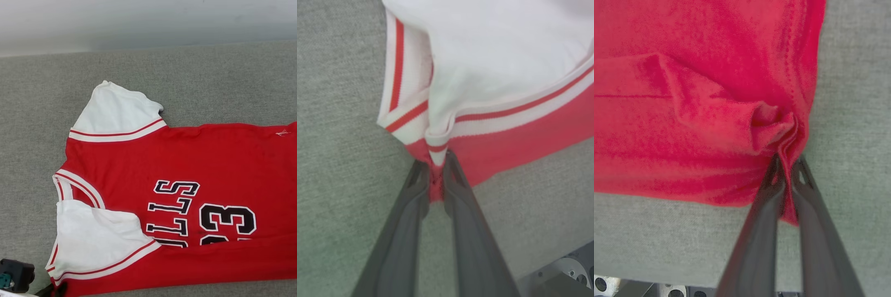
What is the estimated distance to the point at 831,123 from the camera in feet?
0.29

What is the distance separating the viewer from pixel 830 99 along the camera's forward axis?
86 mm

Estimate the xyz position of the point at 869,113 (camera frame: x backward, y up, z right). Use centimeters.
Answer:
(-8.3, 1.6, 5.8)

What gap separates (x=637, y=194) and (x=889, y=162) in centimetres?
12.9

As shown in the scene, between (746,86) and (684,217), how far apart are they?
0.252 feet

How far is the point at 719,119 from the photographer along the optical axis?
9.0 centimetres

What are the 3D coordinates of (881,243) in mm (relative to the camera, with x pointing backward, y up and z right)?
(-93, -50, 71)

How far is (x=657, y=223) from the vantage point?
0.12 metres

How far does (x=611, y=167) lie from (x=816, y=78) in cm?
10.9

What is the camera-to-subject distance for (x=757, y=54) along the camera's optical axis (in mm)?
88

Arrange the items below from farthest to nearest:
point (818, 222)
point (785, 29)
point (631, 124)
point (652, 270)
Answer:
point (652, 270) > point (631, 124) > point (785, 29) > point (818, 222)

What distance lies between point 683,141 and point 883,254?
0.385 ft

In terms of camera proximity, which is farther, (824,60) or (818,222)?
(824,60)

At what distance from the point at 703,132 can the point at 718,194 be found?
3.3 centimetres

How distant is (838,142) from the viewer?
0.290ft

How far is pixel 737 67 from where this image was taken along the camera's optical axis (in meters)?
0.09

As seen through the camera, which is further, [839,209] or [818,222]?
[839,209]

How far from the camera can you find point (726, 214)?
4.35 inches

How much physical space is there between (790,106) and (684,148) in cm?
5.4

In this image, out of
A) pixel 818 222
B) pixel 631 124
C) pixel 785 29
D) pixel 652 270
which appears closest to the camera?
pixel 818 222

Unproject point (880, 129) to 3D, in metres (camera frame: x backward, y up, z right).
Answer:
(-0.083, 0.009, 0.063)

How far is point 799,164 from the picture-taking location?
90mm

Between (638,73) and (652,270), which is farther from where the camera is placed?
(652,270)
